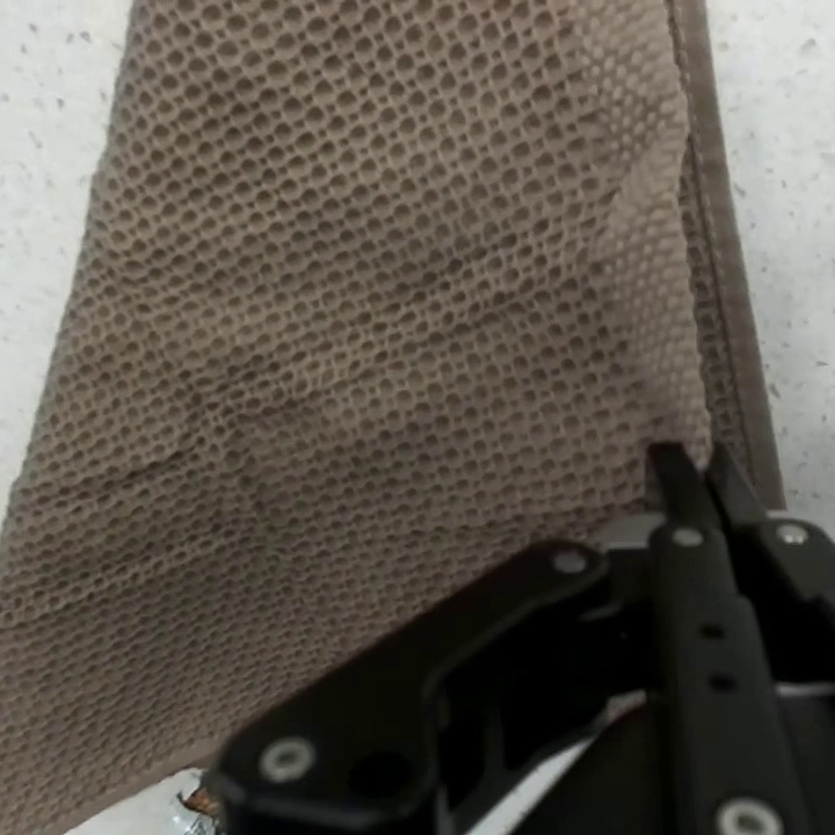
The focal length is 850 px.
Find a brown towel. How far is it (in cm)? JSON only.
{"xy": [408, 305], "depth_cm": 20.0}
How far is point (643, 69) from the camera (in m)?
0.18
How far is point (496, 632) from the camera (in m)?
0.10
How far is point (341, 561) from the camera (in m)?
0.22
